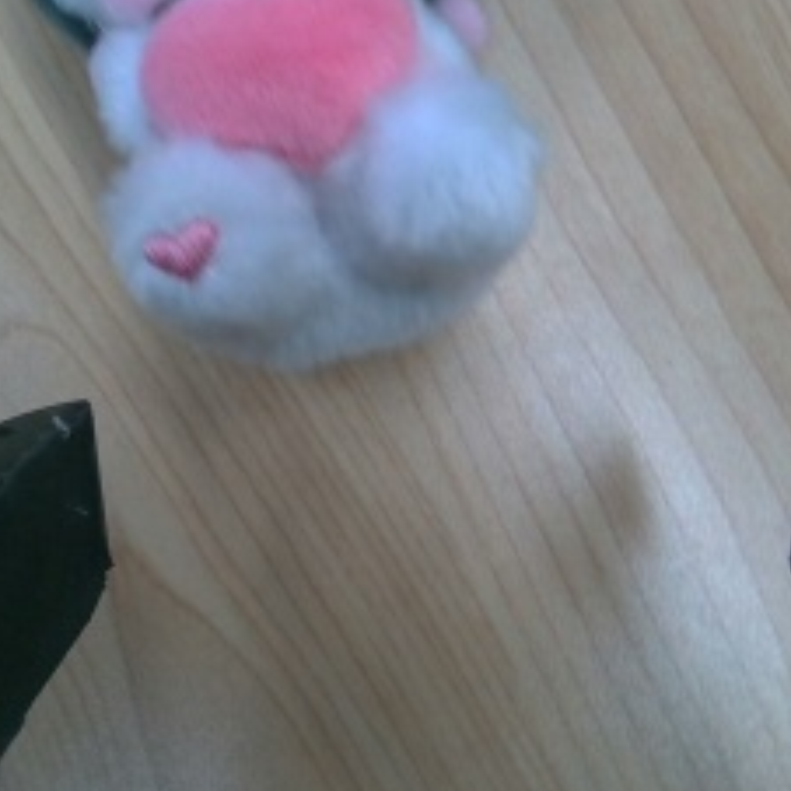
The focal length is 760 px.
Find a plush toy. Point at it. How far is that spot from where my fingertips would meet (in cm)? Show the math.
Where the fingertips would meet: at (440, 432), depth: about 11.2 cm
Plush toy: at (323, 201), depth: about 8.7 cm
Ahead = object depth - fingertip depth = 8.7 - 11.2 = -2.5 cm
Right of the fingertips: about -1.5 cm
Down from the fingertips: about -2.8 cm
Distance = sqrt(ahead^2 + right^2 + down^2) = sqrt((-2.5)^2 + (-1.5)^2 + (-2.8)^2) = 4.0 cm
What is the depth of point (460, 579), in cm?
12.7
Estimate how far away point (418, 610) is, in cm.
12.6
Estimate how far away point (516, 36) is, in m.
0.137
